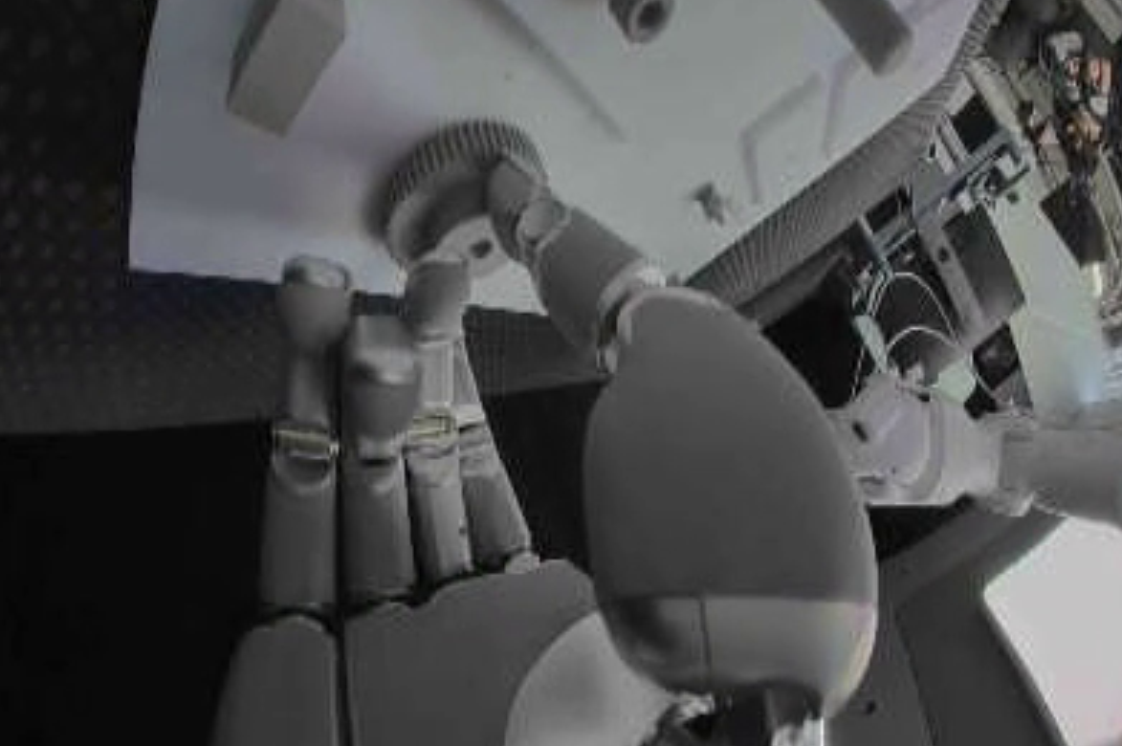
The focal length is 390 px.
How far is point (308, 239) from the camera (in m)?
0.12
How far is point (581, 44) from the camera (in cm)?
8.6
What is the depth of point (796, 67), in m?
0.14
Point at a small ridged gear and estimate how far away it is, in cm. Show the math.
Location: (434, 193)
Endpoints: (384, 219), (530, 140)
Apparent size = √((530 - 384)² + (219 - 140)²) = 166 px
Actual size ≈ 5.1 cm
Depth = focal length · actual size / apparent size = 390 · 5.1 / 166 = 12.0 cm
